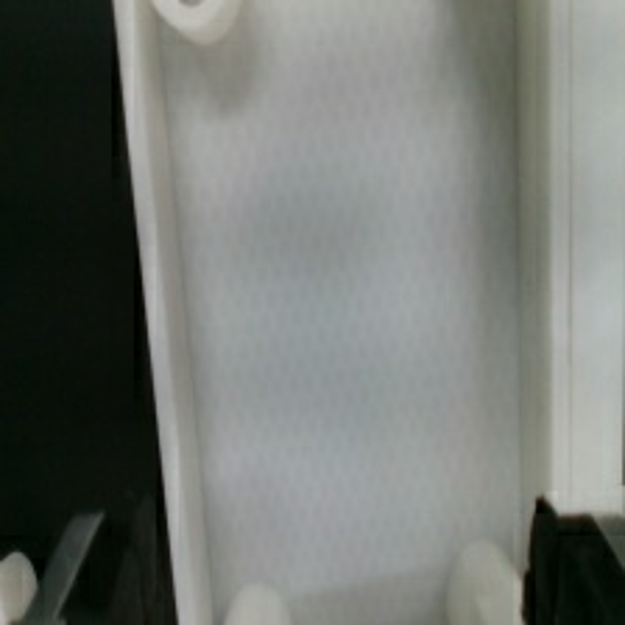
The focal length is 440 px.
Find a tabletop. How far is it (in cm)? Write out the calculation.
Location: (336, 280)
Endpoints: (190, 315), (516, 309)
Size in the image = sqrt((516 - 190)**2 + (315 - 309)**2) = 326 px
True size ~ 13.7 cm
Depth = focal length * true size / size in the image = 440 * 13.7 / 326 = 18.5 cm
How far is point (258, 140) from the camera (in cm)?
17.7
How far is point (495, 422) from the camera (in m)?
0.19
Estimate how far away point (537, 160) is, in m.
0.16
